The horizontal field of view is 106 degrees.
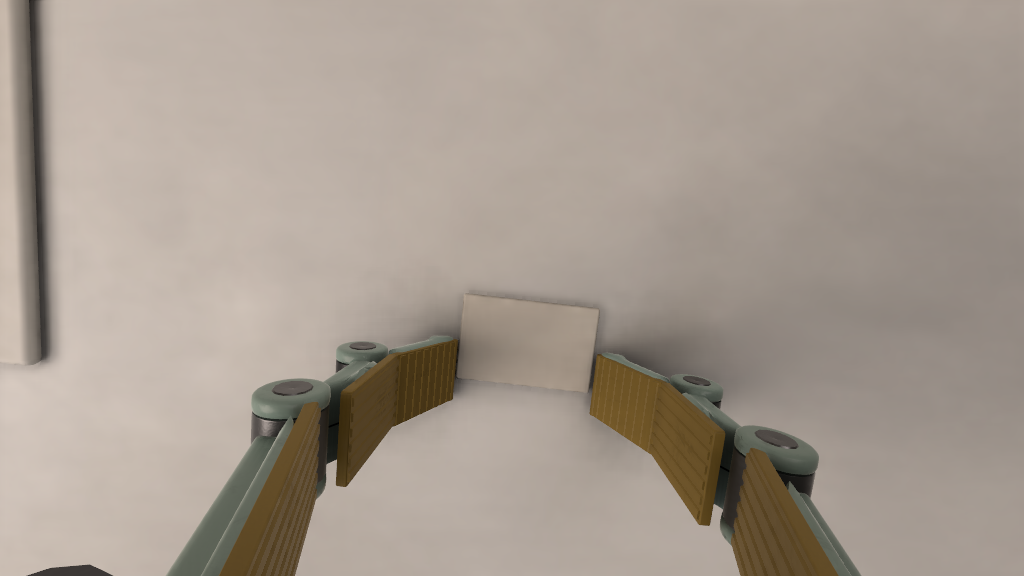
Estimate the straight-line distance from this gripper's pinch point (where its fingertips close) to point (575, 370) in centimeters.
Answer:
2.8

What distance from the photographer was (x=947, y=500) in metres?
0.208

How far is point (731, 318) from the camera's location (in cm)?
20.0

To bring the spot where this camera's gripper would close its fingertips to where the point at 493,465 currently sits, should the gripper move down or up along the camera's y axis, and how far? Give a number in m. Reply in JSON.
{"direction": "down", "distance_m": 0.050}

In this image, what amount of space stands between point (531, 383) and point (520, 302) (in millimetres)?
43

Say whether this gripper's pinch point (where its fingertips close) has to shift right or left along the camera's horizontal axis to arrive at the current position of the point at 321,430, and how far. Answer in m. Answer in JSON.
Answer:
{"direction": "left", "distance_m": 0.064}

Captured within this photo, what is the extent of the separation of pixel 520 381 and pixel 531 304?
0.134ft

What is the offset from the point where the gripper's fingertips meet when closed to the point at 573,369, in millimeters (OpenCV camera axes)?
(26, -4, 7)

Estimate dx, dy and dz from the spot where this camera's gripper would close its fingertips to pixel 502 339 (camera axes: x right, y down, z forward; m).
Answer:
(-0.011, -0.020, 0.006)

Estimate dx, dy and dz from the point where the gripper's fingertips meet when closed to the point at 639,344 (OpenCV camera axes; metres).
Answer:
(0.060, -0.017, 0.008)

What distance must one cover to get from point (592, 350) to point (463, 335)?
0.218 feet

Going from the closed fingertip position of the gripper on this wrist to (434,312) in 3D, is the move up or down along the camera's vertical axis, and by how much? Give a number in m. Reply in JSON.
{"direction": "up", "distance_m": 0.034}

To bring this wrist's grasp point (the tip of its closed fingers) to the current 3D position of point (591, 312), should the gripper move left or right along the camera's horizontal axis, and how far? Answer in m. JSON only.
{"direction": "right", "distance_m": 0.034}

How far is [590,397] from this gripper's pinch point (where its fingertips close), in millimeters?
39

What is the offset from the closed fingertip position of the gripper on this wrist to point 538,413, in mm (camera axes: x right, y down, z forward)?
(8, 20, 13)

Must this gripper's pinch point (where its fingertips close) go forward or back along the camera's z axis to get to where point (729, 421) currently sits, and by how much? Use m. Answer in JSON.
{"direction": "back", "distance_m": 0.061}

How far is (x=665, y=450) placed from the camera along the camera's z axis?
15.2cm

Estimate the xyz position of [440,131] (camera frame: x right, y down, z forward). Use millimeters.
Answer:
(-35, -77, 192)

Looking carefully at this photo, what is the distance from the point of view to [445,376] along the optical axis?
19.3 centimetres

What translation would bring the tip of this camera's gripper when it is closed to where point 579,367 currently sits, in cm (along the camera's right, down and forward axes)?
(2.9, -0.6, 0.6)
